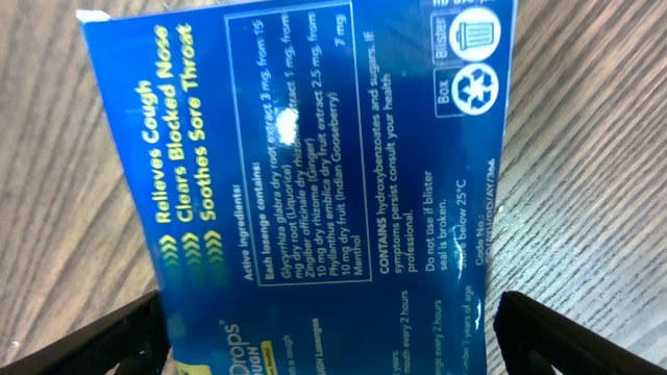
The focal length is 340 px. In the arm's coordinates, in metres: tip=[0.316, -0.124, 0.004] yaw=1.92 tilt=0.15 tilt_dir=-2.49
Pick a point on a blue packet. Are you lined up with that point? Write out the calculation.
Blue packet: pixel (306, 114)
Where the gripper would land: (329, 310)
Gap right in the picture ~ -0.003 m
Gap up in the picture ~ 0.055 m
Picture right, in the arm's axes = (cos(yaw), sin(yaw)) = (cos(1.92), sin(1.92)) = (-0.342, 0.940)
Picture up, in the arm's axes = (-sin(yaw), cos(yaw)) = (-0.940, -0.342)
Move = gap right * picture right + gap up * picture up = -0.003 * (-0.342, 0.940) + 0.055 * (-0.940, -0.342) = (-0.051, -0.022) m
New position = tip + move = (0.316, -0.124) + (-0.051, -0.022) = (0.265, -0.146) m
Distance to move = sqrt((-0.051)**2 + (-0.022)**2) = 0.056 m
Lined up (within 0.02 m)? 0.056 >= 0.02, so no
